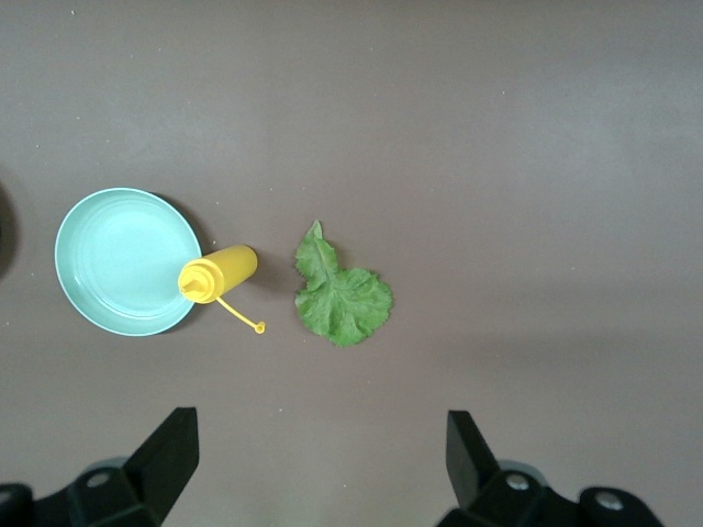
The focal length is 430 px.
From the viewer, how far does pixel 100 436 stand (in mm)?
631

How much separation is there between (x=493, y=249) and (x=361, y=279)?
0.584 ft

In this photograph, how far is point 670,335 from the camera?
57.0 cm

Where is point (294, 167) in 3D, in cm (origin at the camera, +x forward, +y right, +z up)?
(55.0, -7.7, 12.7)

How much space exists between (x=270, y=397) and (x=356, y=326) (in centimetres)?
16.6

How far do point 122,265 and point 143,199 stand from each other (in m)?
0.100

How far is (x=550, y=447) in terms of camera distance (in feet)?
1.987

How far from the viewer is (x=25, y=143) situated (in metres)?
0.558

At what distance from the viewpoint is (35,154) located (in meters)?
0.560

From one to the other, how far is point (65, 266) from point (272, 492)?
0.438 metres

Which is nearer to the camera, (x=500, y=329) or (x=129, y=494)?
(x=129, y=494)

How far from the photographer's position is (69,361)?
0.612 meters

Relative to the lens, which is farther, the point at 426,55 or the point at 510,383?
the point at 510,383

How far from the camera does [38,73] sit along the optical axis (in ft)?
1.777

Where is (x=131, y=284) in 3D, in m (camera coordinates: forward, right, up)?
(0.582, -0.307, -0.027)

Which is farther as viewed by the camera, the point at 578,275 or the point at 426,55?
the point at 578,275

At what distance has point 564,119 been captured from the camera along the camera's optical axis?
527 mm
